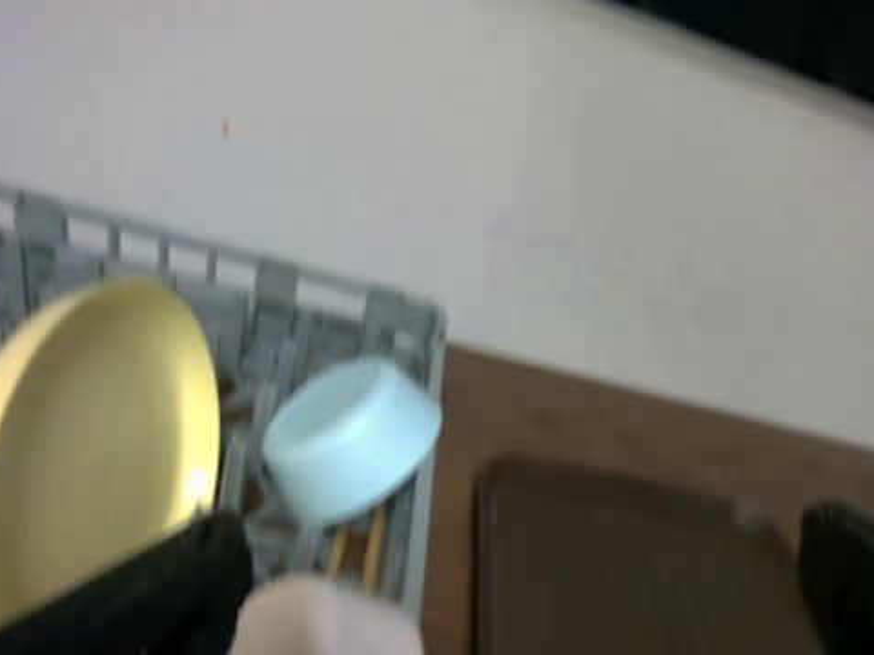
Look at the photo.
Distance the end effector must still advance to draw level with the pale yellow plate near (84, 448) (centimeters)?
14.4 centimeters

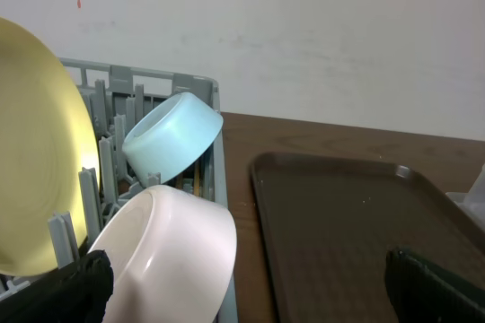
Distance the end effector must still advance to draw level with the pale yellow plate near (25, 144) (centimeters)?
14.2 centimeters

